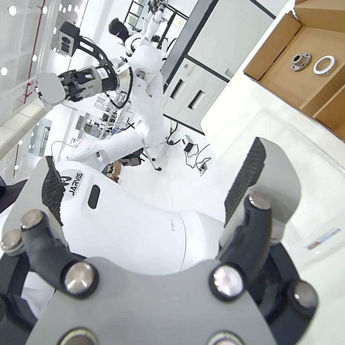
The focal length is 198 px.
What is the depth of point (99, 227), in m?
0.41
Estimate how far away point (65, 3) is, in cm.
456.0
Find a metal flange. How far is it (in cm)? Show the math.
Pixel: (299, 61)
Edge pixels: (293, 69), (308, 53)
Apparent span = sqrt((308 - 293)^2 + (69 - 53)^2) = 22 px
Physical span ≈ 5.7 cm
Distance from the camera = focal length * physical span / apparent span = 198 * 5.7 / 22 = 51.3 cm
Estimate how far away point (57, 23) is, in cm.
475.7
